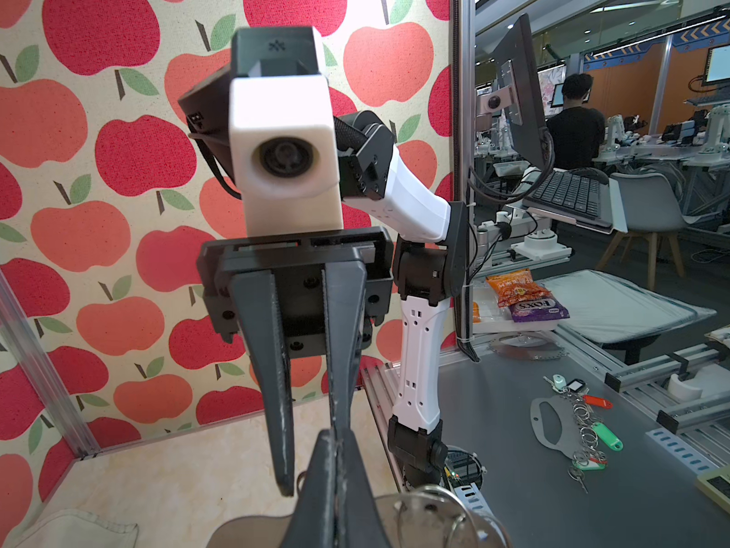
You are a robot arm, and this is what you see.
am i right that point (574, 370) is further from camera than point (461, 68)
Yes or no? Yes.
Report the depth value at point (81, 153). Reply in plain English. Point (81, 153) has a depth from the camera of 53.0 cm.
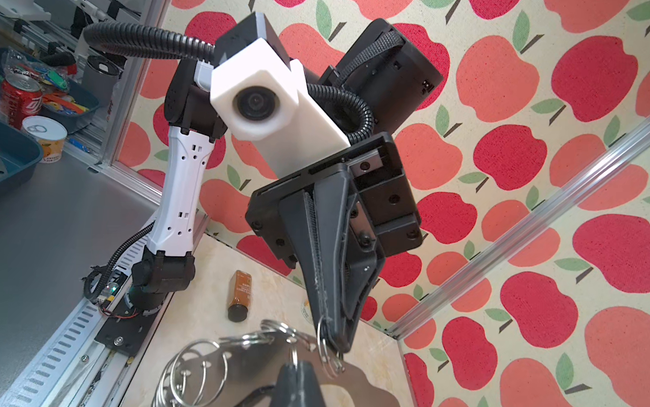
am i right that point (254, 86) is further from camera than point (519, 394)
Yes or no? No.
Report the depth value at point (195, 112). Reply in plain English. Point (195, 112) has a depth from the camera of 44.1 cm.
